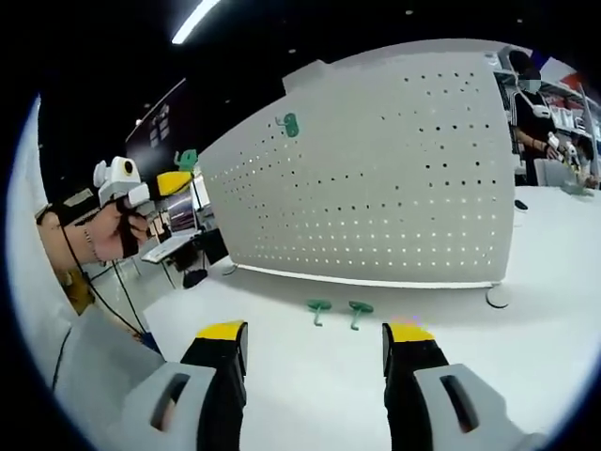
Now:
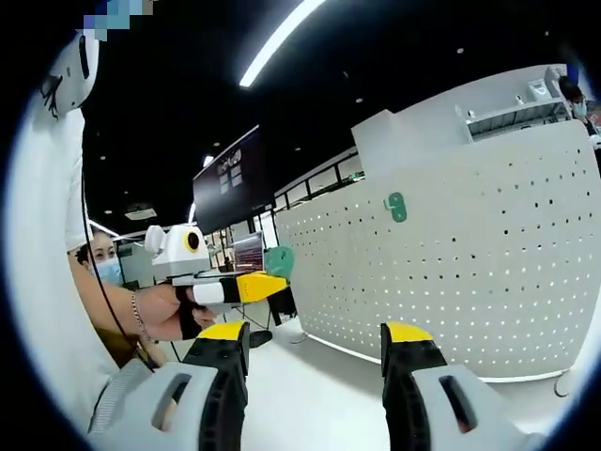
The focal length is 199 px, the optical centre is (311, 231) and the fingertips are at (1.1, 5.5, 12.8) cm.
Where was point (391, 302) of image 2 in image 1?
[308, 221]
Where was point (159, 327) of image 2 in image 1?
[105, 244]
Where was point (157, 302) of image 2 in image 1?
[103, 220]
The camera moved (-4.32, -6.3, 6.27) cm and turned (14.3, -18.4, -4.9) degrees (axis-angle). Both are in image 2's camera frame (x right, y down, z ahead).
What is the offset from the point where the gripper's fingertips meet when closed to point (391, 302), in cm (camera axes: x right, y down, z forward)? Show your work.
In image 1: (308, 221)
Lens distortion: too large to triangulate
Depth by eye ≈ 31.0 cm
Right of the camera ≈ 13.8 cm
Down from the camera ≈ 12.3 cm
Offset = (right, down, depth) - fingertips = (13.8, 12.3, 31.0) - (1.1, 5.5, 12.8) = (12.7, 6.8, 18.2) cm
Between the fingers? no
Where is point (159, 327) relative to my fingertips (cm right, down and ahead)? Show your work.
In image 1: (105, 244)
Lens distortion: too large to triangulate
Depth by eye ≈ 16.5 cm
Right of the camera ≈ -18.3 cm
Down from the camera ≈ 11.6 cm
Offset = (right, down, depth) - fingertips = (-18.3, 11.6, 16.5) - (1.1, 5.5, 12.8) = (-19.4, 6.1, 3.7) cm
Between the fingers? no
